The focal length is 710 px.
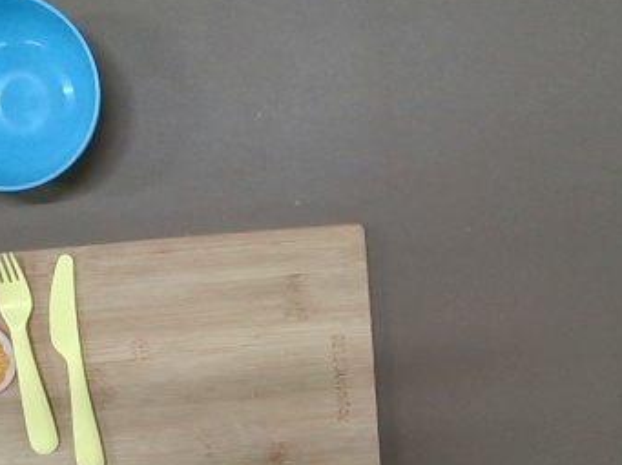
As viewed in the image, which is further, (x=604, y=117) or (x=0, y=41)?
(x=604, y=117)

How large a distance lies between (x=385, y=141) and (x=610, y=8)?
7.76 inches

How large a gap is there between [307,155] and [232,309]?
0.131 meters

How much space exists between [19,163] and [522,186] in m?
0.382

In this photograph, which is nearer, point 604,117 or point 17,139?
point 17,139

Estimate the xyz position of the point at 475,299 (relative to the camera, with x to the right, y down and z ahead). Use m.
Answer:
(0.130, 0.054, 0.562)

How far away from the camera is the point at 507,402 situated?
22.29 inches

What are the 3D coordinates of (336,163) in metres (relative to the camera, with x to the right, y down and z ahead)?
(0.019, -0.052, 0.554)

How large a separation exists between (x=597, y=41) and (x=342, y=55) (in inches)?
7.71

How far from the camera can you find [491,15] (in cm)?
55.7

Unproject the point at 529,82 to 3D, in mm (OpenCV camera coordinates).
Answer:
(167, -113, 560)

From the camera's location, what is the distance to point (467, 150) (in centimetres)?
55.9

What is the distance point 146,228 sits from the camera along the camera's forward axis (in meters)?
0.548

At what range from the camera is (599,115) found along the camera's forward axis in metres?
0.563

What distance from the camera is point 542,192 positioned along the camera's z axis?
56.3 cm

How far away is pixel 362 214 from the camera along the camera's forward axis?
55.6 centimetres

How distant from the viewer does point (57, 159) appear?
0.513 metres

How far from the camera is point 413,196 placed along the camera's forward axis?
0.558m

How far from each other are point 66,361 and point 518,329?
35.7cm

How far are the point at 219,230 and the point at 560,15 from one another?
0.307 metres
